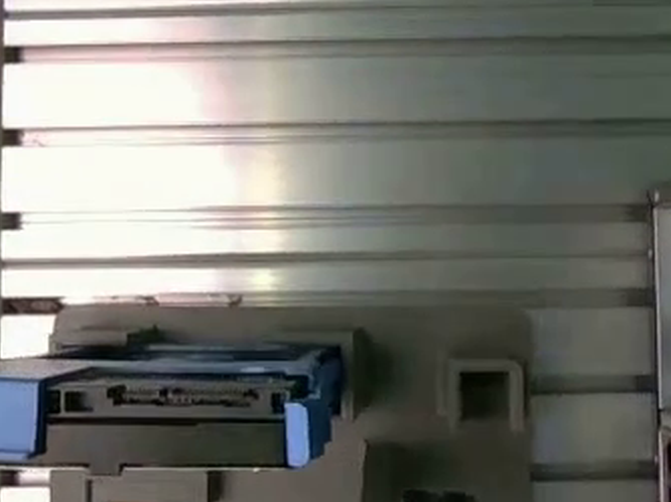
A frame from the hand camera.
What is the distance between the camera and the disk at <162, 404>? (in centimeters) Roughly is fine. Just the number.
22
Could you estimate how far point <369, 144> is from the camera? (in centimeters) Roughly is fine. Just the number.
37
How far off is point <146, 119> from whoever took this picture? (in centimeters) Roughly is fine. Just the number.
38
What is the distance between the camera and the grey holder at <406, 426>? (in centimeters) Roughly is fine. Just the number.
36
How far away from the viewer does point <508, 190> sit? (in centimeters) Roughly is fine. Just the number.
36
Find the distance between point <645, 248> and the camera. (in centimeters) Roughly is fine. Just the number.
36
